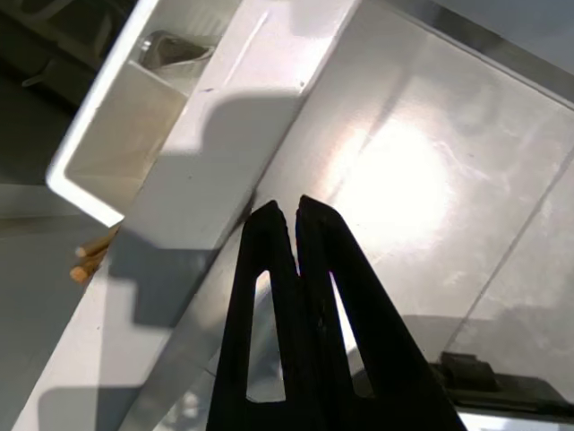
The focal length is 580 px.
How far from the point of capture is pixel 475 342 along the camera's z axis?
86.7cm

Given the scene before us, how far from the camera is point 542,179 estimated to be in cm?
84.5

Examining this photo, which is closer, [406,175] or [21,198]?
[21,198]

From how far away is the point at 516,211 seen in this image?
85.1 centimetres

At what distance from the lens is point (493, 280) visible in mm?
859

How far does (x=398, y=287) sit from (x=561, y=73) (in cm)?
37.4

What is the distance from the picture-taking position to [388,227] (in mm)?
883

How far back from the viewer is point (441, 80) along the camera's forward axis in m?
0.869

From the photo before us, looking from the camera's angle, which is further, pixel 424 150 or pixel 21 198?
pixel 424 150

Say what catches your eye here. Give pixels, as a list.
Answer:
- chopsticks [91, 258]
- white plastic cutlery holder [99, 162]
- silver fork [171, 50]

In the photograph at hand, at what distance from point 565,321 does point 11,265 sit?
2.522 feet

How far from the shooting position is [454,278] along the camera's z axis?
86.6 cm

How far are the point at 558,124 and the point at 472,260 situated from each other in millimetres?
222

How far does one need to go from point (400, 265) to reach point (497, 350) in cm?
18.7

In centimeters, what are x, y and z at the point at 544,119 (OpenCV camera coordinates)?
(35.8, -13.3, 84.4)

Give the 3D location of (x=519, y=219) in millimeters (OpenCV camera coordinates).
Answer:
(329, 8, 851)

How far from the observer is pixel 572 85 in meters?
0.839
